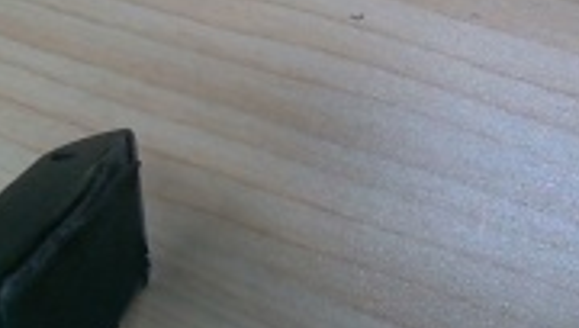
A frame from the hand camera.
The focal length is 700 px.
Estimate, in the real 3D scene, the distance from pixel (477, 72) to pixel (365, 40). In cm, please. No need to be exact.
roughly 2 centimeters
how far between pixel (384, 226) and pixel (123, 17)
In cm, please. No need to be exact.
It comes to 6 centimeters.
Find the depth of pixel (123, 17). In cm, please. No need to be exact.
Depth: 13 centimeters.
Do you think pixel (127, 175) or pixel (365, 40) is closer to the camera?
Pixel (127, 175), I think.
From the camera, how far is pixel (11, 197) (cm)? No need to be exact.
It's 7 centimeters away.
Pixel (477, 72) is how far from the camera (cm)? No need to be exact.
Maybe 12 centimeters.
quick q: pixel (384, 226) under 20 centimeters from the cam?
yep
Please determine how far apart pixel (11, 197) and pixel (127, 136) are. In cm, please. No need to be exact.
My estimate is 2 centimeters.
